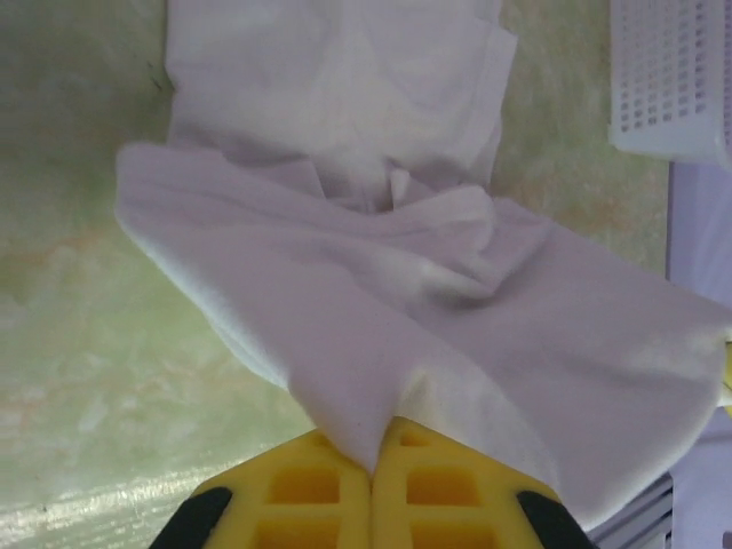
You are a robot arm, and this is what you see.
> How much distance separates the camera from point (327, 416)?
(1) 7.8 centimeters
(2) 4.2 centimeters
1
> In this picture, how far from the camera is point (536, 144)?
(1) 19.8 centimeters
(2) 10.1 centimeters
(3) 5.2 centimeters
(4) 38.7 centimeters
4
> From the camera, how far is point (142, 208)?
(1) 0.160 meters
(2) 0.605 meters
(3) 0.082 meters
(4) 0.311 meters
1
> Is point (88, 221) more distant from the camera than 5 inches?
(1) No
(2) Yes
2
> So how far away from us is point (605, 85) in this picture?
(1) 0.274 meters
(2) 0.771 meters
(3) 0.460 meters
3
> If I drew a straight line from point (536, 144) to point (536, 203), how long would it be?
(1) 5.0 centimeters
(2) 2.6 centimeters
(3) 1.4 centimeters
1
